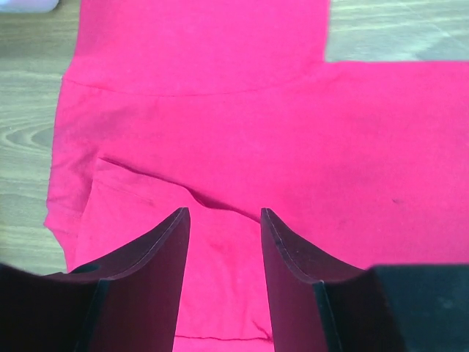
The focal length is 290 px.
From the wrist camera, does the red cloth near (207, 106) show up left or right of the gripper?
Left
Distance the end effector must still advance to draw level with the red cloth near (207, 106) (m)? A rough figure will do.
About 0.12 meters
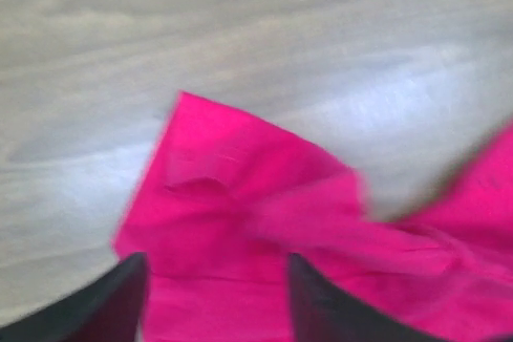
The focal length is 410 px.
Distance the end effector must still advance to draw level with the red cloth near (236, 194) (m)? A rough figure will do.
About 0.08 meters
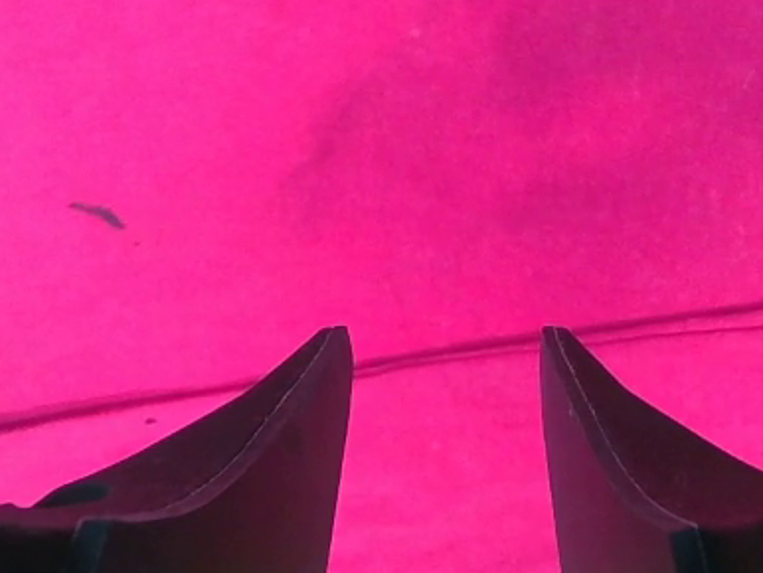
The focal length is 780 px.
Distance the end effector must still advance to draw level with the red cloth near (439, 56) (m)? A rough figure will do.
About 0.09 meters
